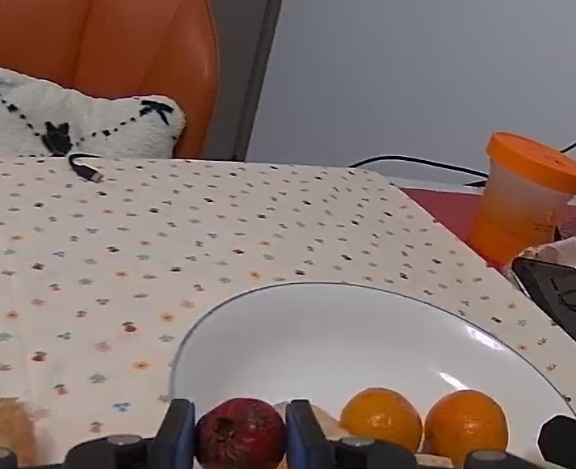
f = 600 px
camera to point x=31, y=89 longer than camera to point x=149, y=232? Answer in JSON.
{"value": true}

camera to point x=93, y=6 longer than camera to point x=18, y=187? Answer in JSON.
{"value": true}

camera to point x=435, y=22 longer than camera to point x=254, y=45? Answer in JSON.
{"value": false}

Need depth of point x=54, y=149 from the camera. [centimetres] A rough figure will do. Answer in JSON.
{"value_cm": 78}

I'd like to know the distance between point x=18, y=187 and point x=149, y=232. [centimetres] A rough figure will do. Answer in JSON.
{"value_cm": 11}

How far is point x=435, y=22 from point x=254, y=45, in centimetres? A rough figure will do. Answer in JSON.
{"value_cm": 73}

